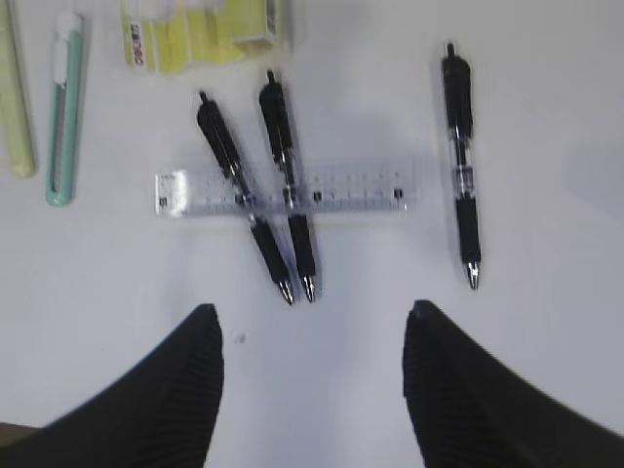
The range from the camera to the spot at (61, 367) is 32.7 cm.
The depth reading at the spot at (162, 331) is 31.9 cm.
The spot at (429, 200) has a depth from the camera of 30.0 cm.
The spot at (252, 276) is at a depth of 31.2 cm.
